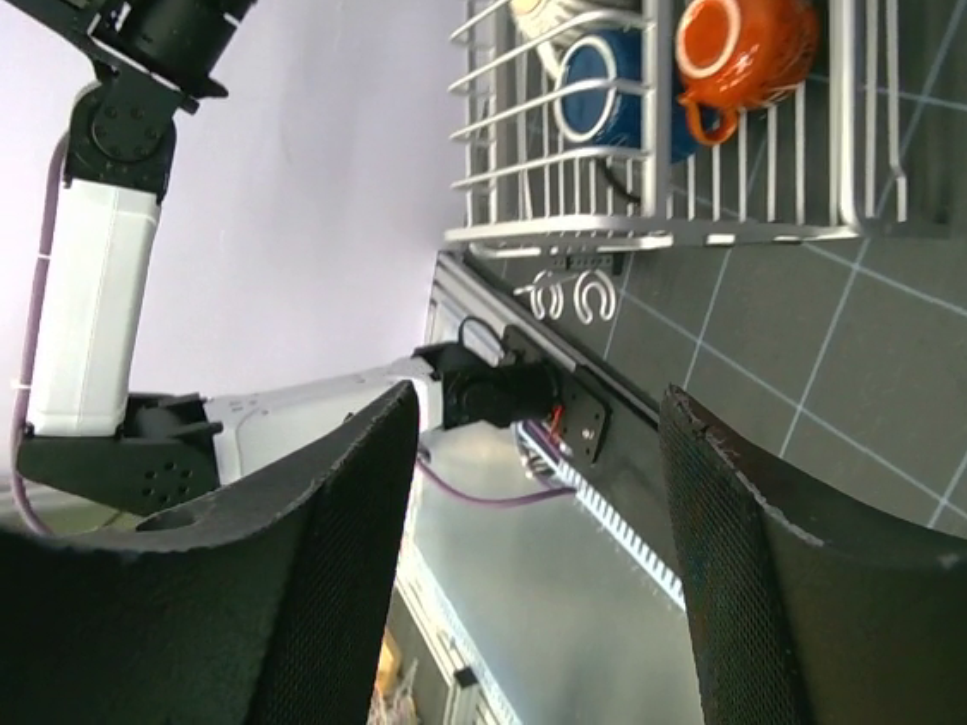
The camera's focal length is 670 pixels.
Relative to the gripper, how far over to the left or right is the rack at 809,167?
Right: 18.1 centimetres
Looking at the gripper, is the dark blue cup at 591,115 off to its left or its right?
Right
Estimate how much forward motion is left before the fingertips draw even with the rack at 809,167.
Around 29.3 centimetres
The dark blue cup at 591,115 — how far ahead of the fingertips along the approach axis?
Around 31.7 centimetres
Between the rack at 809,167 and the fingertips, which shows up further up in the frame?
The rack at 809,167
